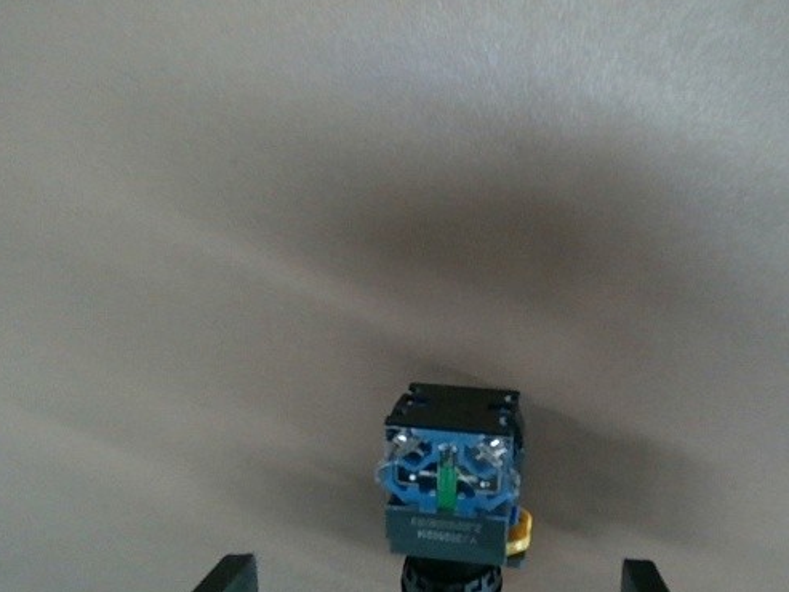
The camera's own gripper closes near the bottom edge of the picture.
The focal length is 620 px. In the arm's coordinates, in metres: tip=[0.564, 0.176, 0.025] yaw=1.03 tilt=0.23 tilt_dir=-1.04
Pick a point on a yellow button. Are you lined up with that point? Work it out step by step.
Yellow button: pixel (450, 522)
Spot straight below the gripper: (447, 561)
Error right in the picture ≈ 0.002 m
Error up in the picture ≈ 0.015 m
Picture right, in the arm's axes = (cos(yaw), sin(yaw)) = (cos(1.03), sin(1.03)) = (0.515, 0.857)
Picture up, in the arm's axes = (-sin(yaw), cos(yaw)) = (-0.857, 0.515)
Move = error right * picture right + error up * picture up = 0.002 * (0.515, 0.857) + 0.015 * (-0.857, 0.515) = (-0.012, 0.009) m
New position = tip + move = (0.564, 0.176) + (-0.012, 0.009) = (0.552, 0.185) m
Length of the move = sqrt((-0.012)^2 + 0.009^2) = 0.015 m
Lined up (within 0.02 m)? 0.015 < 0.02, so yes
